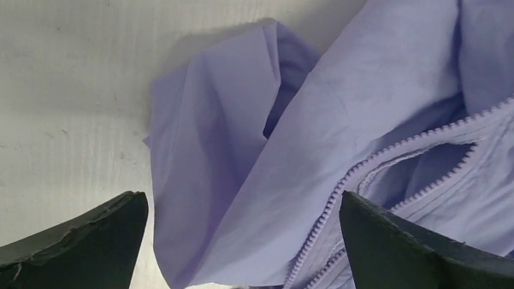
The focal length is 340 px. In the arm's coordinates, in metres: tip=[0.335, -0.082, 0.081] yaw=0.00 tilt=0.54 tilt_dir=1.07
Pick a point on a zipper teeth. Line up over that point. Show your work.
Zipper teeth: at (465, 121)
Going straight down, the gripper lands at: (213, 145)
Error right in the image ~ 0.117 m
Error up in the image ~ 0.025 m
Image right, in the arm's axes = (cos(yaw), sin(yaw)) = (cos(0.00), sin(0.00)) = (1.000, 0.000)
Image up, in the arm's axes = (-sin(yaw), cos(yaw)) = (0.000, 1.000)
Move = error right * image right + error up * image up = 0.117 * (1.000, 0.000) + 0.025 * (0.000, 1.000) = (0.117, 0.025) m
Target = tip + move = (0.335, -0.082) + (0.117, 0.025) = (0.452, -0.057) m
Distance to move = sqrt(0.117**2 + 0.025**2) = 0.120 m
Lined up before moving (within 0.02 m)? 0.120 >= 0.02, so no
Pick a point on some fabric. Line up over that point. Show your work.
Fabric: at (243, 149)
Going straight down, the gripper lands at: (213, 145)
Error right in the image ~ 0.008 m
Error up in the image ~ 0.012 m
Image right, in the arm's axes = (cos(yaw), sin(yaw)) = (cos(0.00), sin(0.00)) = (1.000, 0.000)
Image up, in the arm's axes = (-sin(yaw), cos(yaw)) = (0.000, 1.000)
Move = error right * image right + error up * image up = 0.008 * (1.000, 0.000) + 0.012 * (0.000, 1.000) = (0.008, 0.012) m
Target = tip + move = (0.335, -0.082) + (0.008, 0.012) = (0.343, -0.070) m
Distance to move = sqrt(0.008**2 + 0.012**2) = 0.014 m
Lined up before moving (within 0.02 m)? 0.014 < 0.02, so yes
